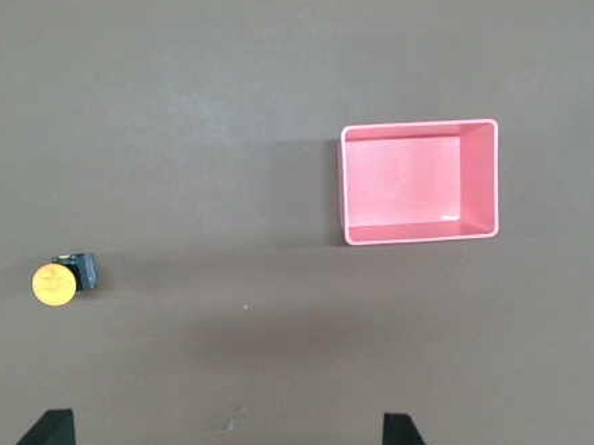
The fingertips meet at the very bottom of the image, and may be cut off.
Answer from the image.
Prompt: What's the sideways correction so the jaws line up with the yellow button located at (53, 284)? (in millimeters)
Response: 179 millimeters to the left

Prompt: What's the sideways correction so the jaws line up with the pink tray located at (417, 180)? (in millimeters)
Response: 170 millimeters to the right

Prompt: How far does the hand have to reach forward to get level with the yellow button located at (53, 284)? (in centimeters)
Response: 30.5 centimeters

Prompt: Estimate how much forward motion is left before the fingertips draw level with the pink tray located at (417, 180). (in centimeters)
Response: 39.3 centimeters

